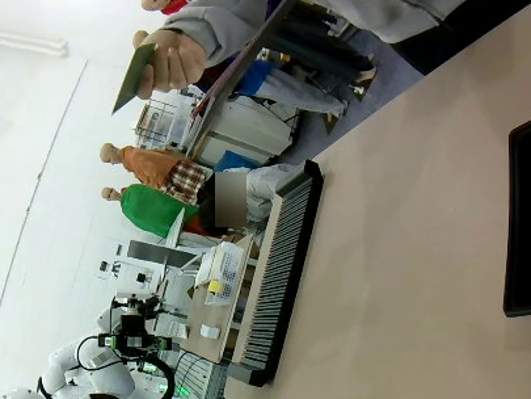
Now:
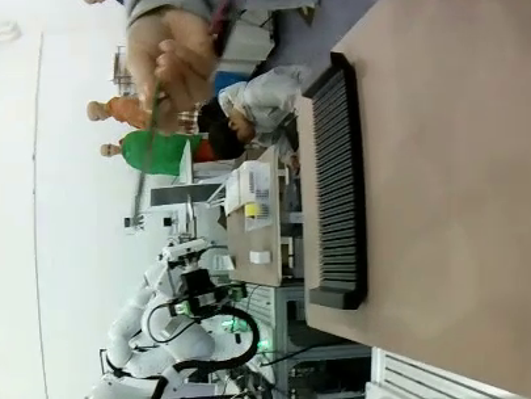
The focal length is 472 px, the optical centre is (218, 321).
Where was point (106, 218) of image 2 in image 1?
[85, 256]
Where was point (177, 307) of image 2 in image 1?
[106, 340]
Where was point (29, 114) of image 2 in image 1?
[49, 134]
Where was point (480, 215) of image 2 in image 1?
[373, 324]
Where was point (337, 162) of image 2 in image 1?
[284, 257]
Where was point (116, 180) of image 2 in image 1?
[106, 223]
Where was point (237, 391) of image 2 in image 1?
out of view
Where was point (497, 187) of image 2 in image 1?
[392, 302]
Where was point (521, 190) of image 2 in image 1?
[408, 308]
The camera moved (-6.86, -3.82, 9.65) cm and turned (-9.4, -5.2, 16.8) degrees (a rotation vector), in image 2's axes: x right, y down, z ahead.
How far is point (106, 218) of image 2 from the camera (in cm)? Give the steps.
In image 1: (85, 256)
Lens distortion: small
Corrected for the turn = (85, 256) rotated by (9.4, 5.2, -16.8) degrees = (102, 214)
Disparity in x = 102 - 106 = -4 px, too small to triangulate
Depth ≈ 535.2 cm
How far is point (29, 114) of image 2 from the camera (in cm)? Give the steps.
In image 1: (49, 134)
Lens distortion: too large to triangulate
Depth ≈ 499.9 cm
